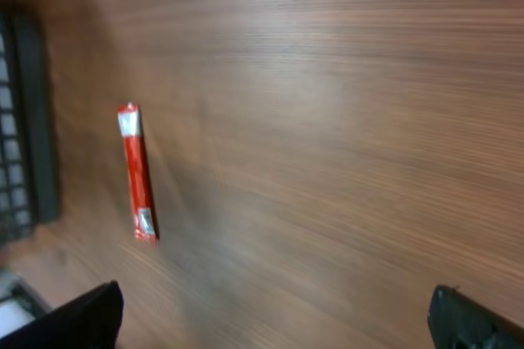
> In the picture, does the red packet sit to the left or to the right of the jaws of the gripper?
left
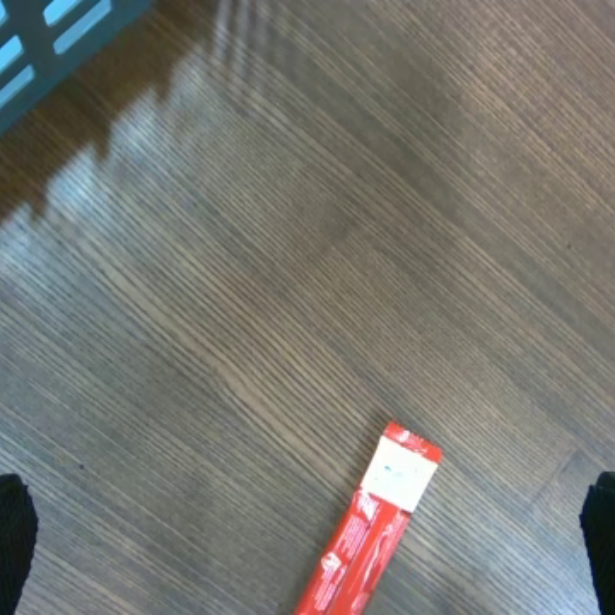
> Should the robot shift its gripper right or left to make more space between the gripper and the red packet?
left
